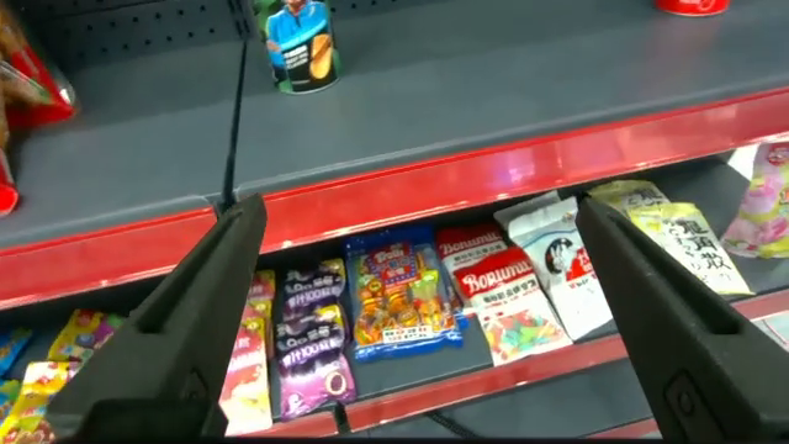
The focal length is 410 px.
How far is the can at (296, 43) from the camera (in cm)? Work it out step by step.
Actual span ≈ 5.8 cm
Edges: (266, 49), (332, 36)
Span in the image = √((332 - 266)² + (49 - 36)²) = 67 px
Depth = focal length × actual span / span in the image = 410 × 5.8 / 67 = 35.5 cm
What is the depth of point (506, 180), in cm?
29.2
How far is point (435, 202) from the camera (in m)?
0.290
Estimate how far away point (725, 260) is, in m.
0.667
